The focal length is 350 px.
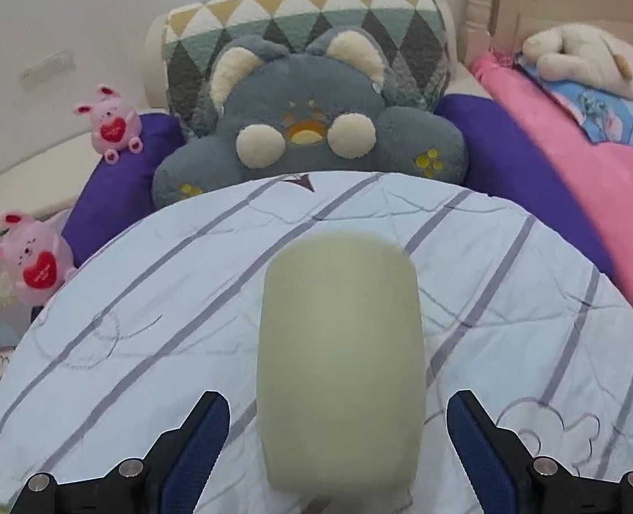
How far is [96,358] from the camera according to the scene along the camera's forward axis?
0.196 metres

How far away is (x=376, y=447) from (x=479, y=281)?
15.0 cm

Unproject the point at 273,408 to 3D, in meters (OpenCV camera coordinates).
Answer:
(-0.015, 0.051, 0.111)

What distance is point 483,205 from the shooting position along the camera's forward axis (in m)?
0.258

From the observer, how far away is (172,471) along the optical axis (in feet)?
0.216

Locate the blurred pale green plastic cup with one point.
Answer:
[339,361]

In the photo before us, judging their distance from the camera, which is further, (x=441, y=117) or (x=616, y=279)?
(x=441, y=117)

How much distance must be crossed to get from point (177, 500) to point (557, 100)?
0.983 meters

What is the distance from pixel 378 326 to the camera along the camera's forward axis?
0.112m

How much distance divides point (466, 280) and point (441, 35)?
0.744 meters

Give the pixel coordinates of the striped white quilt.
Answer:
(516, 282)

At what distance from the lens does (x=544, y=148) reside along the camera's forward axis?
1.896ft

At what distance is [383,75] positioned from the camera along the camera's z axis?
0.662 metres

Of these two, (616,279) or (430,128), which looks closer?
(616,279)

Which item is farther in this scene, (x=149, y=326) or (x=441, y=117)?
(x=441, y=117)

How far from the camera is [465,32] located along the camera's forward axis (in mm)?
778

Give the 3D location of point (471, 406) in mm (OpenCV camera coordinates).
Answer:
(46, 44, 90)

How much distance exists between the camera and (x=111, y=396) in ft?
0.589
